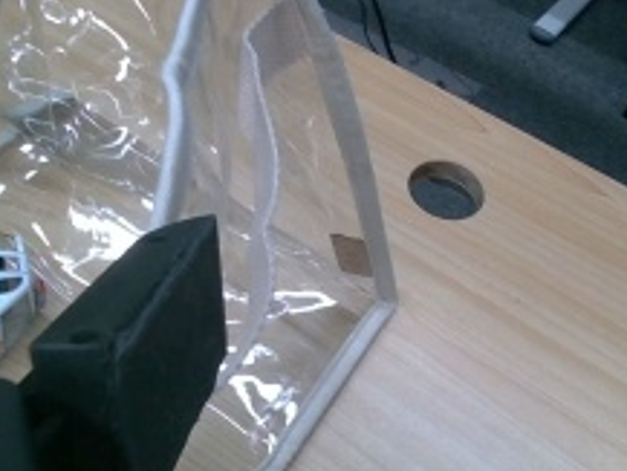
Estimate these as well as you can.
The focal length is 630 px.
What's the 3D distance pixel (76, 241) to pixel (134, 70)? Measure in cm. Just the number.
12.1
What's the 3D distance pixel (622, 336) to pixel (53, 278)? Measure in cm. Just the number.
30.7
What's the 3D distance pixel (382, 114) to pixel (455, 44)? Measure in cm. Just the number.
125.6
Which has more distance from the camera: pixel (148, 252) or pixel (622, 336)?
pixel (622, 336)
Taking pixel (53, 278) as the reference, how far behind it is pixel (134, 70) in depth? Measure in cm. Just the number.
7.0
